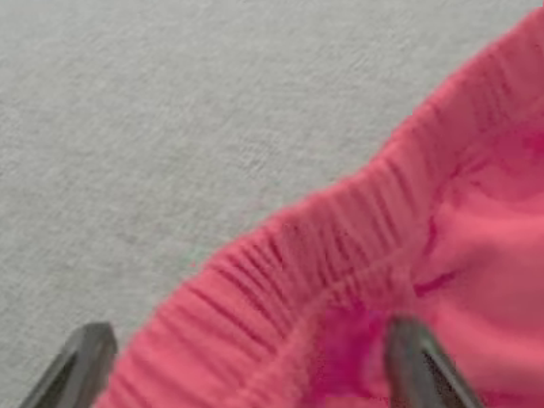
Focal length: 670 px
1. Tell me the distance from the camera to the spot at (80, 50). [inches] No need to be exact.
approximately 11 in
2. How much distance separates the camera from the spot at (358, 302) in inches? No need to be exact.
approximately 5 in
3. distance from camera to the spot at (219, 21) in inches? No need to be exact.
approximately 11 in
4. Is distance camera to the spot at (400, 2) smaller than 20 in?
yes
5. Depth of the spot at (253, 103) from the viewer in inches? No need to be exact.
approximately 9 in
